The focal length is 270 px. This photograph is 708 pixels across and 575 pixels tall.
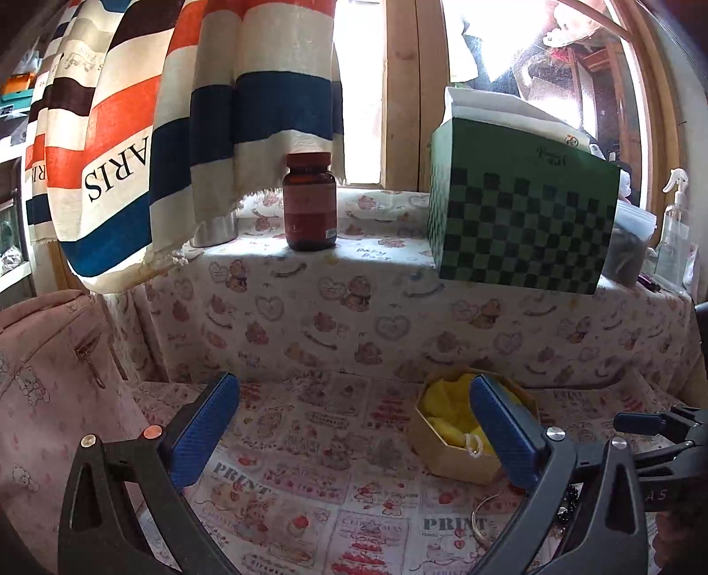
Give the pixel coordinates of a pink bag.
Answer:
[49, 398]

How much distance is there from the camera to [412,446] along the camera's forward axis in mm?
221

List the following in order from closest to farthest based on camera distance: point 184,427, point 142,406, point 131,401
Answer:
point 184,427 < point 131,401 < point 142,406

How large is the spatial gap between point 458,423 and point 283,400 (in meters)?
0.185

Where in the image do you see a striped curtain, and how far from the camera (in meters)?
[186,97], 0.149 meters

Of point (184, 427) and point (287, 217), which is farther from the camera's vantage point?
point (287, 217)

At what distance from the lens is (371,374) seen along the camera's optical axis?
1.004 feet

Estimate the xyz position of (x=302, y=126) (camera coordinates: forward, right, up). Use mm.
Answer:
(222, -48, 163)

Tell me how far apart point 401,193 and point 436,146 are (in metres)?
0.109

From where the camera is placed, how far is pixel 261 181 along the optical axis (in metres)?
0.225

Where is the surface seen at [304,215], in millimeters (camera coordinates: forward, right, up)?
(259, -48, 80)

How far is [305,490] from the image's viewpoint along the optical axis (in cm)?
17.9

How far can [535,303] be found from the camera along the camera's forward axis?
234 millimetres

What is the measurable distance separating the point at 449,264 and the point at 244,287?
21.1cm

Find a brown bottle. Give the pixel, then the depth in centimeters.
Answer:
(310, 204), 25.5 centimeters

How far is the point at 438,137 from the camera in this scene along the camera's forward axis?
0.226 metres

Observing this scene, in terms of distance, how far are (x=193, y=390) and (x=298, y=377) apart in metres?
0.138

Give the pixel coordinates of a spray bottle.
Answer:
(675, 235)

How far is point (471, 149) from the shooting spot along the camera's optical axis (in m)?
0.165

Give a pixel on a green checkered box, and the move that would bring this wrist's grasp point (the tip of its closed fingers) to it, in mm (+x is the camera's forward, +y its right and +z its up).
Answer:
(522, 212), offset (48, 136, 100)

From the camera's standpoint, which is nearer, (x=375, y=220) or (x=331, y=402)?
(x=331, y=402)

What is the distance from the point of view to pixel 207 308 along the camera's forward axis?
1.006 feet
